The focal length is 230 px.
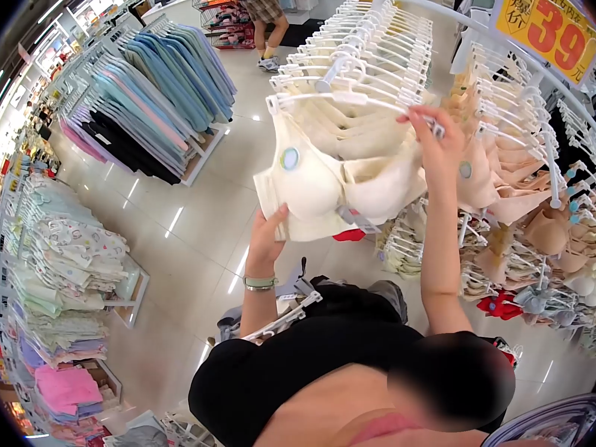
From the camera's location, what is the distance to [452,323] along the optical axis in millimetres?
276

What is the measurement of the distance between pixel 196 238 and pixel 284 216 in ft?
4.969

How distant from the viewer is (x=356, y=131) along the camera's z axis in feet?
1.407

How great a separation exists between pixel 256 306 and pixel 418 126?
0.410 metres

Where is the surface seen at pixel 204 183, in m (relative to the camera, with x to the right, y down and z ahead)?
(-0.756, -0.318, 1.732)

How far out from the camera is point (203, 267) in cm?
157.9

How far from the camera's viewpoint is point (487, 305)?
85.3 cm

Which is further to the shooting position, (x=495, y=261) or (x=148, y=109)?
(x=148, y=109)

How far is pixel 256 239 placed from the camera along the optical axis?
382mm

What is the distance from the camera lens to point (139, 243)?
1.742 meters

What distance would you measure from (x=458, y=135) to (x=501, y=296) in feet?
3.854

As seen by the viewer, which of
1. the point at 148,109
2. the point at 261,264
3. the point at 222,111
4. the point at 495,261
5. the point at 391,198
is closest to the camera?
the point at 391,198

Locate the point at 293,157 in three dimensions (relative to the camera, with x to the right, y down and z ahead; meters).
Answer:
(-0.007, -0.102, 0.345)

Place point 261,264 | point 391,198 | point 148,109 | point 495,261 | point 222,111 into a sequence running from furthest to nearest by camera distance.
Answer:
point 222,111
point 148,109
point 495,261
point 261,264
point 391,198

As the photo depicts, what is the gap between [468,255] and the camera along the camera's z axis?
2.721 ft

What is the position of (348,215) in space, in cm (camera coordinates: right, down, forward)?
(8.8, -1.4, 39.0)

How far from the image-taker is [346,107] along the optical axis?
0.463m

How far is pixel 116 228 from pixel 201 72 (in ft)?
5.581

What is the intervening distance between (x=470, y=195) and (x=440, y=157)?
0.259 metres

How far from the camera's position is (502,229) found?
0.589 m

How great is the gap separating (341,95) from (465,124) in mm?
273

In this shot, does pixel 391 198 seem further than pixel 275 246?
No

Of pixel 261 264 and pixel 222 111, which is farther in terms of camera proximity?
pixel 222 111
